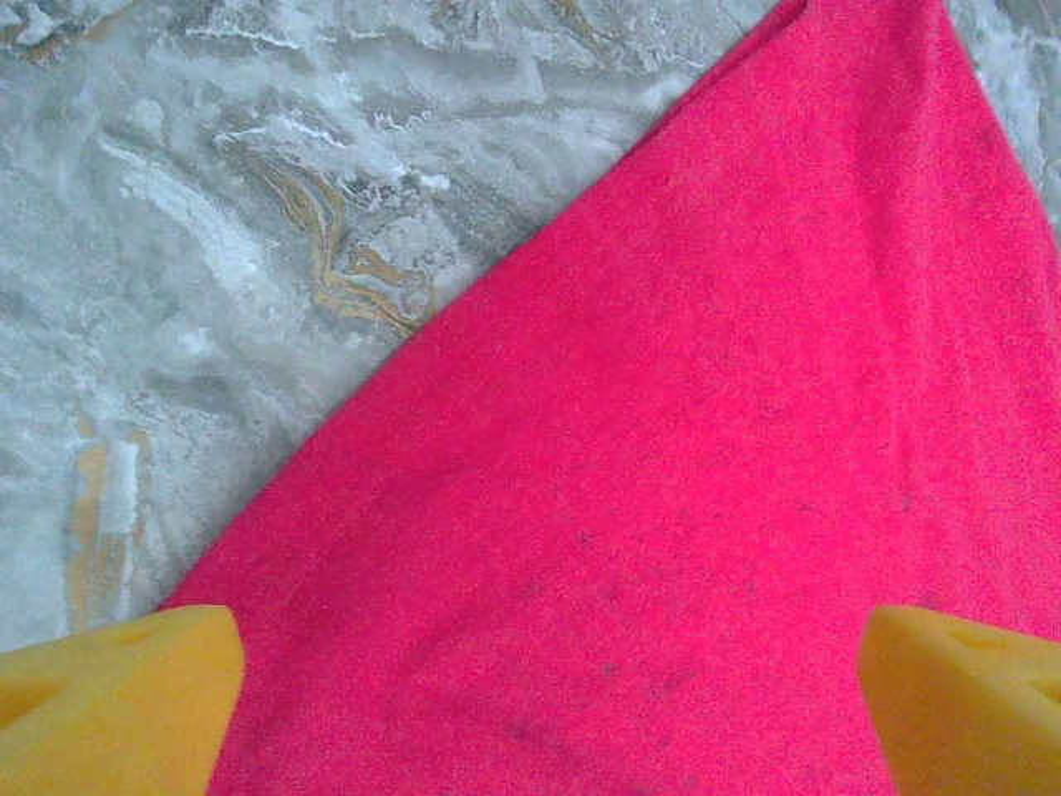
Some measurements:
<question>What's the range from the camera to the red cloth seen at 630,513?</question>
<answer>0.188 m.</answer>
